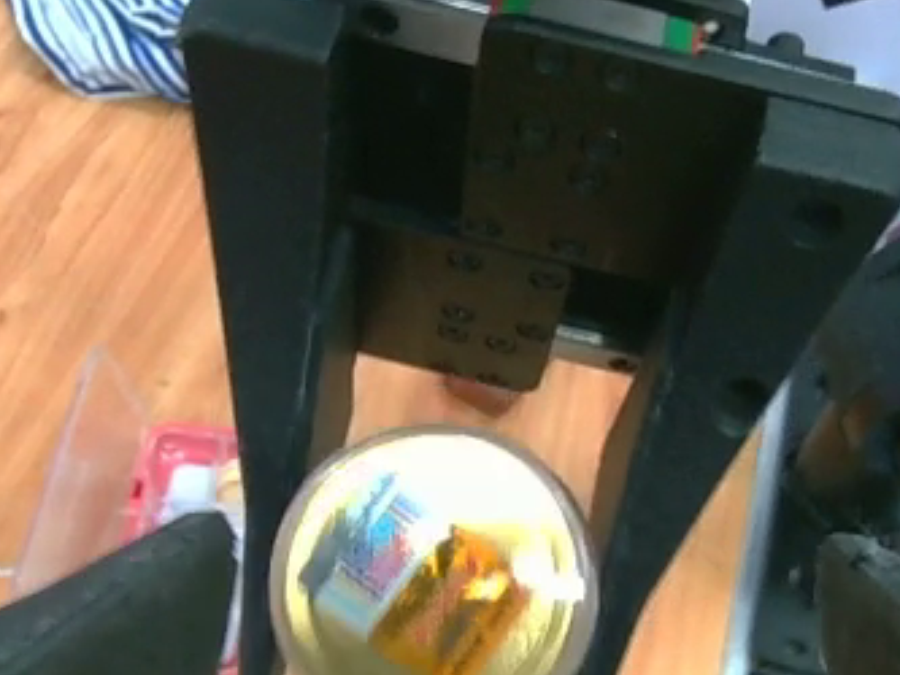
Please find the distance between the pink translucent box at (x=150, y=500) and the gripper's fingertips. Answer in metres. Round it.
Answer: The Euclidean distance from the gripper fingertips to the pink translucent box at (x=150, y=500) is 0.33 metres.
